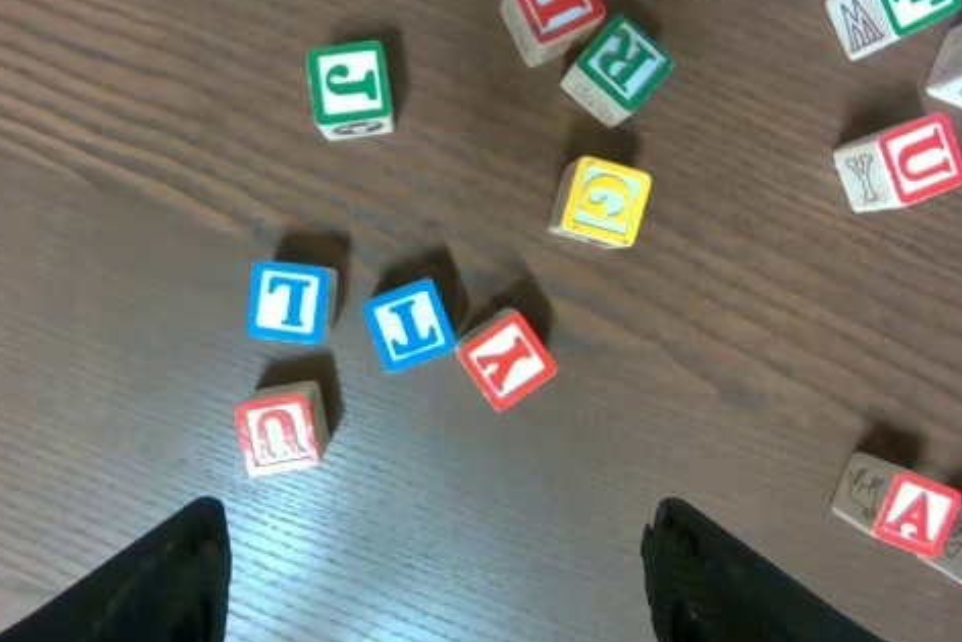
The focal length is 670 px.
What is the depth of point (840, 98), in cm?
29.0
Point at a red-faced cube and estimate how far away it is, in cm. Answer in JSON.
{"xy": [280, 416], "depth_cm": 26.5}
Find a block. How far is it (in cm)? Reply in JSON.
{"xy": [553, 7], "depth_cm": 25.6}
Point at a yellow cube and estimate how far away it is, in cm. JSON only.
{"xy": [598, 212], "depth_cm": 26.1}
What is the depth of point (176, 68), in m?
0.286
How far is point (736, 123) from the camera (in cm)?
29.0
